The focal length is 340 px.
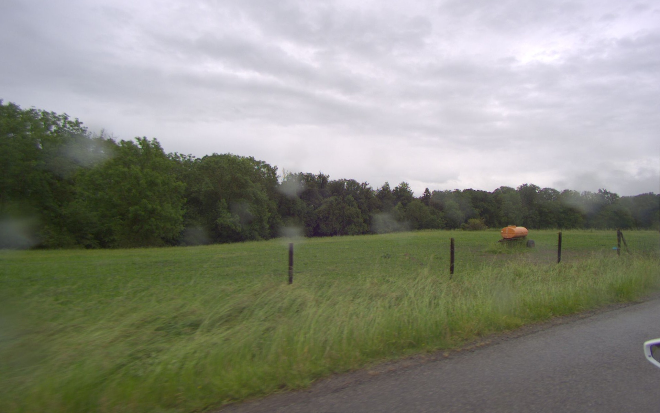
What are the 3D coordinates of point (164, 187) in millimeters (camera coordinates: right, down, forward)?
(-19100, -2305, 38473)

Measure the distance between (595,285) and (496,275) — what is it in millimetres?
2018

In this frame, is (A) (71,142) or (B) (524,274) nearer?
(B) (524,274)

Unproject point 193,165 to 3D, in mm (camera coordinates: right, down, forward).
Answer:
(-27869, -8327, 67805)

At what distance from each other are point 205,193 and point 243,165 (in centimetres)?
1033

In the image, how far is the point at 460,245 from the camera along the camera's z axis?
23986 millimetres

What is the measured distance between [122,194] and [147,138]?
22.2 ft

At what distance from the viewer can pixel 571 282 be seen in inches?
307

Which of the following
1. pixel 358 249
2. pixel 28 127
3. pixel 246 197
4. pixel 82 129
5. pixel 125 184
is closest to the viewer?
pixel 358 249

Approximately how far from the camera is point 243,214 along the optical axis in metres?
74.3

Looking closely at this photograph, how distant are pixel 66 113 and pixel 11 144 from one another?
1819 centimetres

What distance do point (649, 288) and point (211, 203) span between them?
70.8 meters

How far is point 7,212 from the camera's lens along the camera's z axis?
41172 mm

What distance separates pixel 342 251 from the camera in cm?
1862

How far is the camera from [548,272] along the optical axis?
30.2ft

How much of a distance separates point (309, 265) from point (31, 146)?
4507cm

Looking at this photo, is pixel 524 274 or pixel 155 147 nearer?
pixel 524 274

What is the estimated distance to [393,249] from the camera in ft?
64.5

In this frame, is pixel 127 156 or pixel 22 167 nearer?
pixel 127 156

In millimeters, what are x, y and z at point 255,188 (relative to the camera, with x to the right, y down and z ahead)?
(-16297, -4155, 71625)

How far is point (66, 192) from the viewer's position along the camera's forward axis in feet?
152

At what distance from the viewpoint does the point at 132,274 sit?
11255 millimetres

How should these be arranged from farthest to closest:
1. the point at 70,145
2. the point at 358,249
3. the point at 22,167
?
the point at 70,145 → the point at 22,167 → the point at 358,249
